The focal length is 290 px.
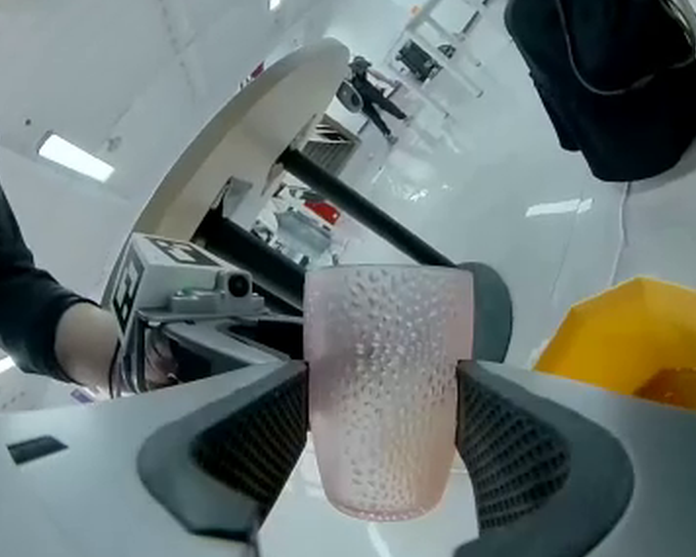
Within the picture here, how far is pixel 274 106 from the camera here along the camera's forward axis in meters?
0.374

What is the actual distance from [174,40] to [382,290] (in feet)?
13.311

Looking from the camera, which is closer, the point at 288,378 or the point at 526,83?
the point at 288,378

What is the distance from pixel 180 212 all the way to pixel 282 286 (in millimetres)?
258

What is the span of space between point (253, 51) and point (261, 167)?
5042 mm

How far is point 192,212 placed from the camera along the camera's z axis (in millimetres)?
360

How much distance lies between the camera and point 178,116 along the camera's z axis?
12.093 ft

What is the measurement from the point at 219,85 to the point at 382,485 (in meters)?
5.321

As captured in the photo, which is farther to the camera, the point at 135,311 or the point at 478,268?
the point at 478,268

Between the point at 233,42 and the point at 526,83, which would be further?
the point at 233,42

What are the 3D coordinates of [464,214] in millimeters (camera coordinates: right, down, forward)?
(523, -279, 1242)

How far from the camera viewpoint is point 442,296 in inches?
4.19

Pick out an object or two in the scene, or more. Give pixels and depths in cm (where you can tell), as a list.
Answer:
- bin (648,346)
- cup (388,389): 11.1 cm

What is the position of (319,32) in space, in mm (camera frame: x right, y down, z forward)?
(-599, -4236, 4053)

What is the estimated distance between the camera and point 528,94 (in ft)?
3.975

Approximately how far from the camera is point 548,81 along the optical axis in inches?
15.87

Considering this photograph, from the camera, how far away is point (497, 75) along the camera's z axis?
1.743 meters

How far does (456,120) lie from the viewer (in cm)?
204.2
